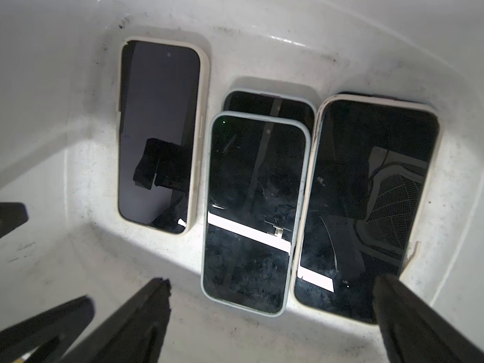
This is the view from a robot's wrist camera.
Depth-wise, along the approach, the phone @ column 259, row 148 lies in front of the fingers by 94 mm.
For the arm to point straight at the phone @ column 259, row 148, its up/down shift in the gripper's own frame is 19 mm up.
